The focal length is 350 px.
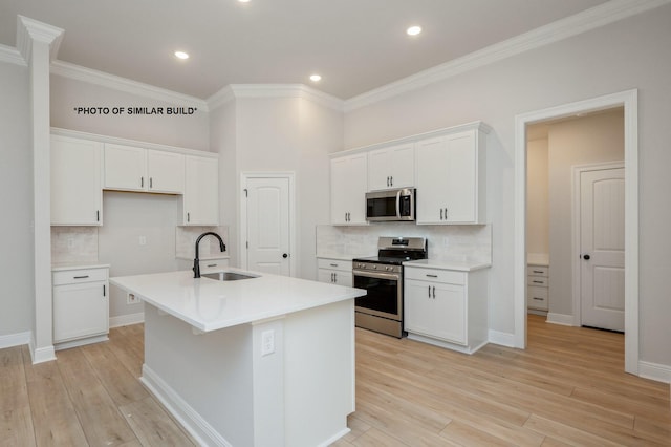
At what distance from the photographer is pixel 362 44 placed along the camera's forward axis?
3.74 m

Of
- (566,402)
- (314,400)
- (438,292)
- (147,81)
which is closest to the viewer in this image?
(314,400)

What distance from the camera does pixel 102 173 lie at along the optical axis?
4.11 meters

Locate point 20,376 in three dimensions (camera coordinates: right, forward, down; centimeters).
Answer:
(-272, 303, 132)

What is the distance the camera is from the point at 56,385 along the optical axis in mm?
2863

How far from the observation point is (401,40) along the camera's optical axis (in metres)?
3.65

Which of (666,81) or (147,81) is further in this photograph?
(147,81)

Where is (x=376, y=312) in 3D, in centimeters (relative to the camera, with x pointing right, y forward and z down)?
(50, 425, 107)

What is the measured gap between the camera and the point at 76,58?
3.97 m

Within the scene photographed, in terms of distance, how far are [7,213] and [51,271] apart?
857 mm

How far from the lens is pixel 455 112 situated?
13.7 feet

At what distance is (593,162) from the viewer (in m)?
4.49

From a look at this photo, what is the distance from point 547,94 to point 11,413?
5179mm

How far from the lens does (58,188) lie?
3.79 metres

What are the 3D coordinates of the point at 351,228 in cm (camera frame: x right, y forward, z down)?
(25, 534, 7)

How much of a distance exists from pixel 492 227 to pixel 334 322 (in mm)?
2477

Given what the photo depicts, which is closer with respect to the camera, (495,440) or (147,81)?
(495,440)

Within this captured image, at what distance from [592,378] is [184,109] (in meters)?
5.77

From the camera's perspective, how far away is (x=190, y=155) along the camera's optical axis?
4926 mm

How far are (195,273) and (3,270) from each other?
2.60 m

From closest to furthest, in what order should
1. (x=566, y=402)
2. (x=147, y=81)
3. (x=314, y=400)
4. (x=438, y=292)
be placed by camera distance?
(x=314, y=400), (x=566, y=402), (x=438, y=292), (x=147, y=81)

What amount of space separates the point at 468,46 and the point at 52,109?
4786mm

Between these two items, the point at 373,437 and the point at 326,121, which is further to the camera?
the point at 326,121
